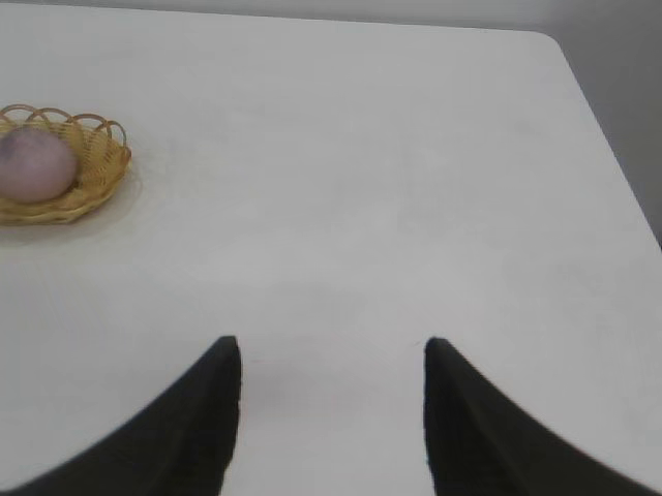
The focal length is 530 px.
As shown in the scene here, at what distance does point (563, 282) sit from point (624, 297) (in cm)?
4.8

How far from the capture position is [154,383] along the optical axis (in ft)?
1.165

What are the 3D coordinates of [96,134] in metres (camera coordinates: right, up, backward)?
(-0.213, 0.092, -0.480)

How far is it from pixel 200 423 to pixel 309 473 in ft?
0.859

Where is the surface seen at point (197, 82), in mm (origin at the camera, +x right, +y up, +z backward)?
(-148, 168, -577)

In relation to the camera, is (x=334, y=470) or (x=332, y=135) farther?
(x=332, y=135)

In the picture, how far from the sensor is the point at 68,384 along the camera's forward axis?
0.351 m

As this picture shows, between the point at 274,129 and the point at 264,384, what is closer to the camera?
the point at 264,384

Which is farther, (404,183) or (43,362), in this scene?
(404,183)

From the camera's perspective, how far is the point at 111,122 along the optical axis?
1.545 ft

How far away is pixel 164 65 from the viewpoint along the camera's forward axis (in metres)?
0.593

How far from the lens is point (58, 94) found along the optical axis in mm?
546

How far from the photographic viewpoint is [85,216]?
1.457 feet

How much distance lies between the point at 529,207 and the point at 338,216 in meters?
0.176

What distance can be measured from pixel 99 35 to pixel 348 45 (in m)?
0.291

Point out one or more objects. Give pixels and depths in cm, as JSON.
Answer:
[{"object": "peach", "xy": [34, 162], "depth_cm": 42.5}, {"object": "basket", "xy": [104, 162], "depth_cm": 47.3}]

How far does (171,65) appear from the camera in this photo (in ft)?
1.947

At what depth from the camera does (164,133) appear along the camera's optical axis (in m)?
0.518
